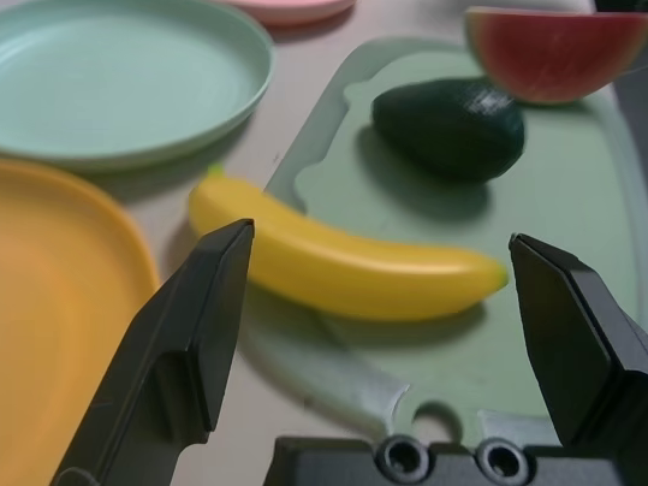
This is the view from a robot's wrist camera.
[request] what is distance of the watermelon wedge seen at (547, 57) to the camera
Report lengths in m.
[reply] Around 0.326 metres.
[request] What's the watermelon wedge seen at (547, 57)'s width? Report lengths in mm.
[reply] 60 millimetres
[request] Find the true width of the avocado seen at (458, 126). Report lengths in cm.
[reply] Approximately 5.2 centimetres.
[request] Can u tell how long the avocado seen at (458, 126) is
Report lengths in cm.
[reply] I'd say 8.2 centimetres.
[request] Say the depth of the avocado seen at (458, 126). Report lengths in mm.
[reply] About 239 millimetres.
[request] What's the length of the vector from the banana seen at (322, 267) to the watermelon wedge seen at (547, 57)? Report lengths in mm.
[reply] Roughly 244 millimetres.
